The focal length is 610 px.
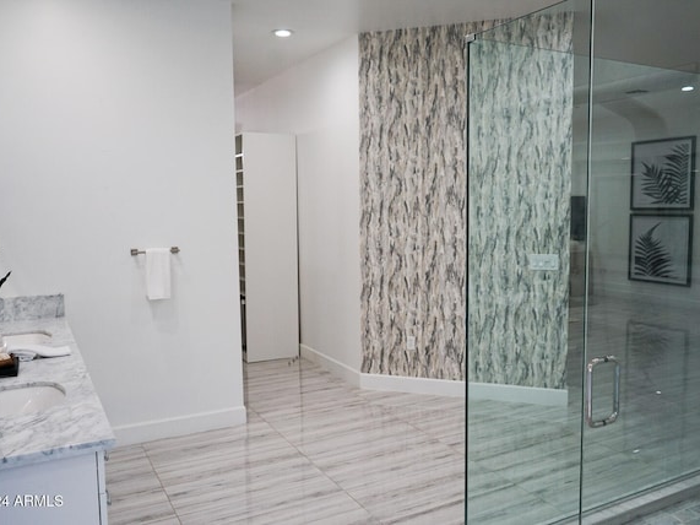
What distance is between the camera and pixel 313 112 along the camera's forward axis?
547 centimetres

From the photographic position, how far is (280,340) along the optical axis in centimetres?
591

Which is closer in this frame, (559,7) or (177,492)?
(559,7)

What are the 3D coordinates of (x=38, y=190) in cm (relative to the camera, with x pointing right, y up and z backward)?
(-173, 40, -346)

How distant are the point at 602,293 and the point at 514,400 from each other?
59cm

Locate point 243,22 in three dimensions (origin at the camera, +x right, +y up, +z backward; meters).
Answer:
(-0.76, 1.71, -4.39)

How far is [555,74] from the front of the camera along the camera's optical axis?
242 centimetres

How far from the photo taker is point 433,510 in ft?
9.51

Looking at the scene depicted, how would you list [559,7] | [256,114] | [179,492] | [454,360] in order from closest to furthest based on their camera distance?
[559,7]
[179,492]
[454,360]
[256,114]

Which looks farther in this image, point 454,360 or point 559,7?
point 454,360

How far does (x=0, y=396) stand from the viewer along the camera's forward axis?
83.0 inches

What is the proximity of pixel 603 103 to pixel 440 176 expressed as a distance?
2212 millimetres

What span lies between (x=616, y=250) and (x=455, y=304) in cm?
214

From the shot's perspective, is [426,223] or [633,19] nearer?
[633,19]

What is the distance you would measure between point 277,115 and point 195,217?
2.64 metres

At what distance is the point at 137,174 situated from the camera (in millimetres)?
3716

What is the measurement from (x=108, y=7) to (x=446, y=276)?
2.84 metres

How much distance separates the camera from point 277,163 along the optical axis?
5774mm

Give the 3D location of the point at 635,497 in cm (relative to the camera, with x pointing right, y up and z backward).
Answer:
(134, -110, -284)

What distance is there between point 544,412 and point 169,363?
92.4 inches

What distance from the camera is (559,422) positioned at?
100 inches

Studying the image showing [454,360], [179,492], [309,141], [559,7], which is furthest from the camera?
[309,141]

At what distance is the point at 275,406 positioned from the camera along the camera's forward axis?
14.7 feet
